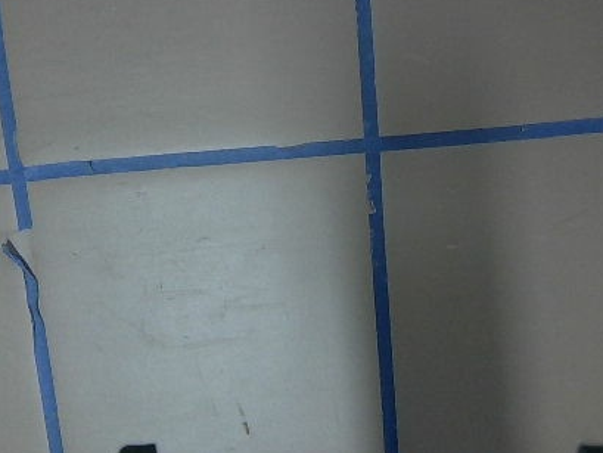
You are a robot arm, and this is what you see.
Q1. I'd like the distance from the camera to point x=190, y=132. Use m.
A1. 0.458 m.

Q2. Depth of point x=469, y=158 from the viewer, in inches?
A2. 18.0 in.

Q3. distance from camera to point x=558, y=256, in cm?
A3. 46.9 cm.

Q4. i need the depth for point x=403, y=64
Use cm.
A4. 44.8 cm.

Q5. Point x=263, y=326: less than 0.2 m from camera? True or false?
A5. False.

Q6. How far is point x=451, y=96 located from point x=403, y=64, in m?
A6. 0.039 m.

